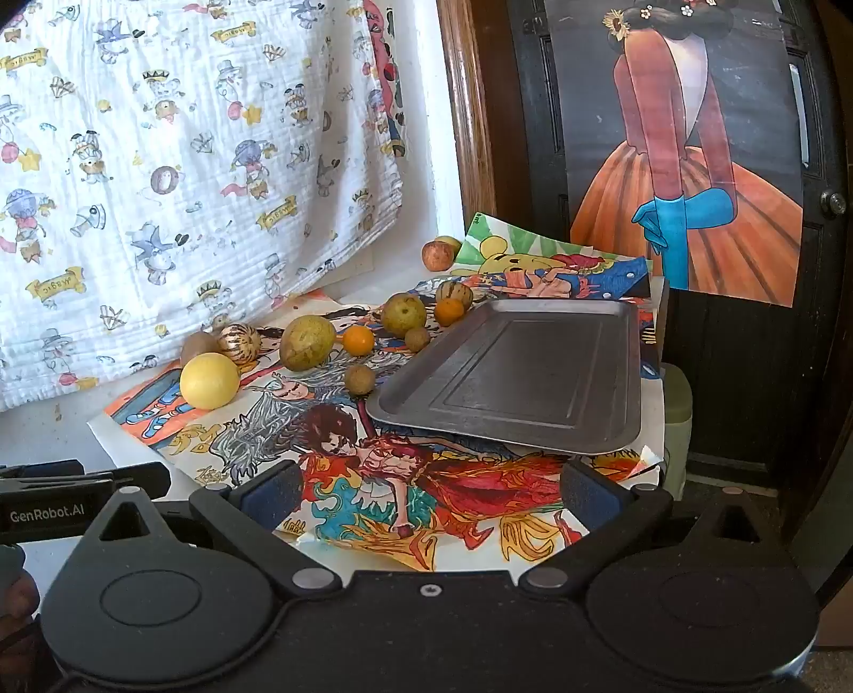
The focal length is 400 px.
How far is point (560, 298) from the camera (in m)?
0.51
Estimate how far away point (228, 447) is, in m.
0.27
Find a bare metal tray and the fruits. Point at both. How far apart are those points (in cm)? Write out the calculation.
Bare metal tray: at (629, 373), depth: about 29.9 cm
Fruits: at (307, 341), depth: about 39.0 cm
Gap across the image: about 28.9 cm
Depth gap = 39.0 - 29.9 = 9.1 cm
Straight-line distance = sqrt(gap across the image^2 + depth gap^2) = sqrt(28.9^2 + 9.1^2) = 30.3 cm
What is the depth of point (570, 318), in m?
0.46
